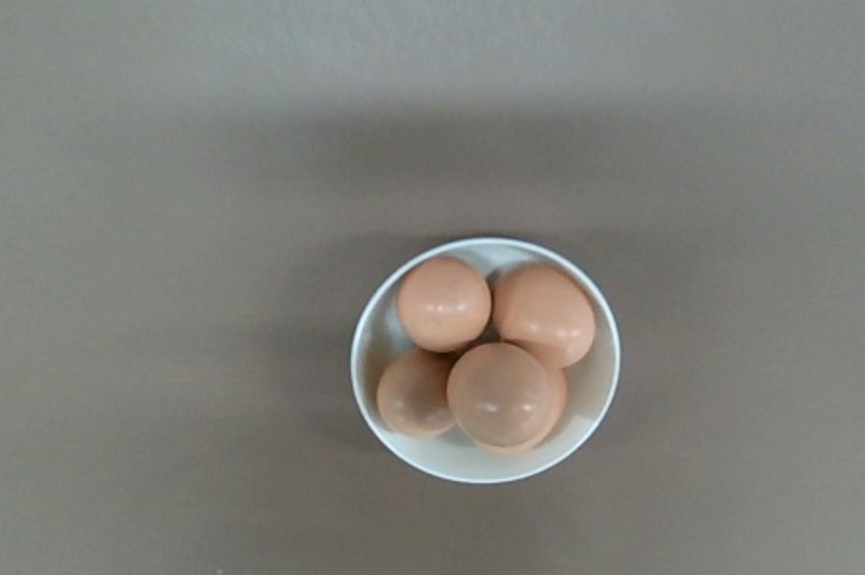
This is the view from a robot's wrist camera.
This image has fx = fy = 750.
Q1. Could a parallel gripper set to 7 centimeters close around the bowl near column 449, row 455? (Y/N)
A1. N

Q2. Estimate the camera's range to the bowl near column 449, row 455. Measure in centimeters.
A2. 36.0 centimeters

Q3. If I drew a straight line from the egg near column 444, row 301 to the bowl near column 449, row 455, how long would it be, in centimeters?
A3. 8.4 centimeters

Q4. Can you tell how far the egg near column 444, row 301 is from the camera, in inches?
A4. 12.4 inches

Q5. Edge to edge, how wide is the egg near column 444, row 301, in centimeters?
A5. 4.0 centimeters

